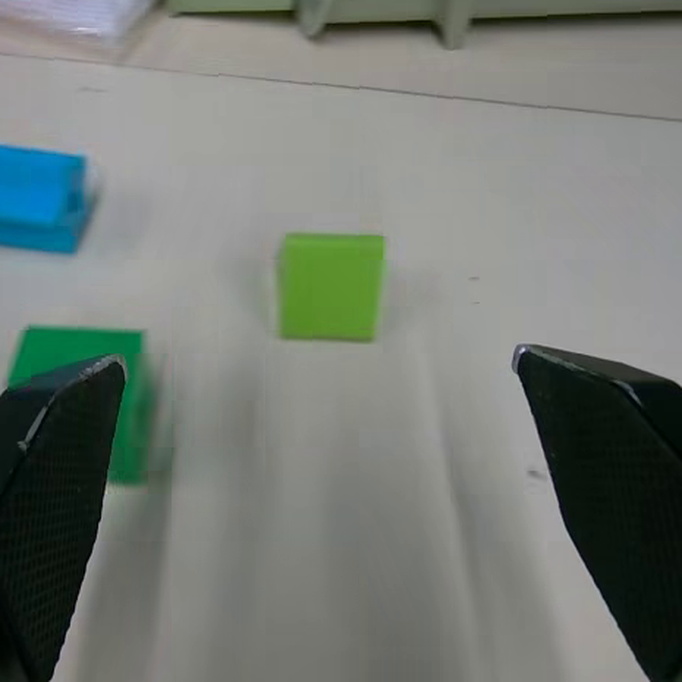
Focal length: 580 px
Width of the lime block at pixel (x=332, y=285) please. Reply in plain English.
I'd estimate 3.2 cm.

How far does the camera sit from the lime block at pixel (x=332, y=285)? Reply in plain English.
Depth: 17.5 cm.

